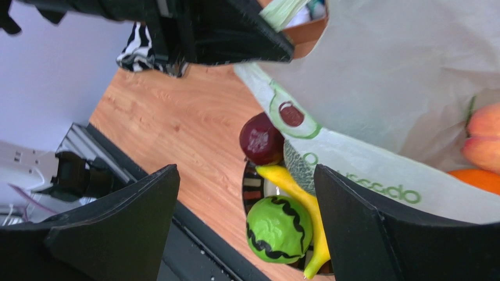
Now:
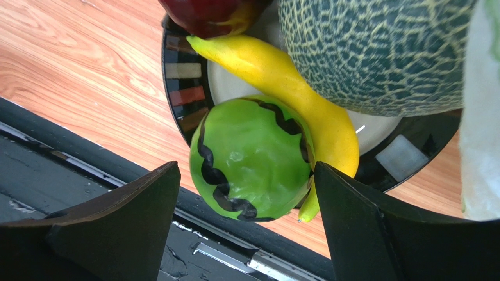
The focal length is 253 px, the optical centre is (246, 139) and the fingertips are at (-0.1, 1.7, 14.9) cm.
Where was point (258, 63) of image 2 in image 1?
[282, 178]
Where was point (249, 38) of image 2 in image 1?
[279, 166]
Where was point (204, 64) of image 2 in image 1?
[262, 180]
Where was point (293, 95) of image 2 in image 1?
[301, 196]
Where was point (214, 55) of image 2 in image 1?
[266, 175]
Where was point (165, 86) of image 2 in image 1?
[242, 189]
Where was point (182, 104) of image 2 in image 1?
[248, 199]
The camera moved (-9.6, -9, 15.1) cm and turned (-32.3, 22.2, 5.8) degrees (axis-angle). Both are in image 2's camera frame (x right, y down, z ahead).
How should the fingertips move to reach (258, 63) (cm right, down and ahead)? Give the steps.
In image 1: (282, 178)
Lens distortion: small
Without the rotation = (282, 178) rotated by (32.3, -22.2, -5.8) degrees = (175, 27)
Disparity in x = 175 − 258 = -83 px
Pixels from centre = 175 − 246 = -71 px
Depth = (focal length × move right − pixels from centre × move ahead) ÷ disparity = (253 × (-9.6) − (-71) × 15.1) ÷ (-83) = (-2428.8 − (-1072.1)) ÷ (-83) = -1356.7 ÷ (-83) = 16.3 cm
Right of the camera = (x − centre x) × depth ÷ focal length = (258 − 246) × 16.3 ÷ 253 = 0.8 cm
Down from the camera = (y − centre y) × depth ÷ focal length = (63 − 139) × 16.3 ÷ 253 = -4.9 cm
From the fingertips = (right, down, depth) − fingertips = (0.8, -4.9, 16.3) − (-0.1, 1.7, 14.9) = (0.9, -6.6, 1.4) cm
Between the fingers? no
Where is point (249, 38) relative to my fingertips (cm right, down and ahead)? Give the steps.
In image 1: (279, 166)
Lens distortion: small
Without the rotation = (279, 166) rotated by (32.3, -22.2, -5.8) degrees = (169, 13)
Disparity in x = 169 − 249 = -80 px
Pixels from centre = 169 − 246 = -77 px
Depth = (focal length × move right − pixels from centre × move ahead) ÷ disparity = (253 × (-9.6) − (-77) × 15.1) ÷ (-80) = (-2428.8 − (-1162.7)) ÷ (-80) = -1266.1 ÷ (-80) = 15.8 cm
Right of the camera = (x − centre x) × depth ÷ focal length = (249 − 246) × 15.8 ÷ 253 = 0.2 cm
Down from the camera = (y − centre y) × depth ÷ focal length = (38 − 139) × 15.8 ÷ 253 = -6.3 cm
From the fingertips = (right, down, depth) − fingertips = (0.2, -6.3, 15.8) − (-0.1, 1.7, 14.9) = (0.3, -8.0, 0.9) cm
Between the fingers? no
